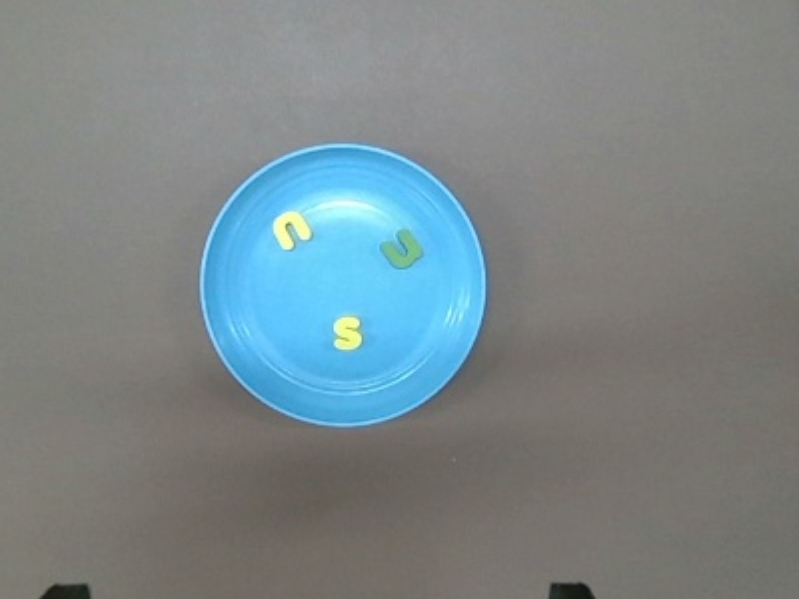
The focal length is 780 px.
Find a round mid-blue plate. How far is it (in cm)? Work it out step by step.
Pixel: (252, 346)
Edge pixels: (200, 285), (486, 285)
Size in the image = 486 - 200 = 286 px
Physical size ≈ 19.7 cm
Depth = focal length * physical size / size in the image = 780 * 19.7 / 286 = 53.7 cm
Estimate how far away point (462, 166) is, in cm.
54.8
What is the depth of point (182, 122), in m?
0.539
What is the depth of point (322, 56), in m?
0.535
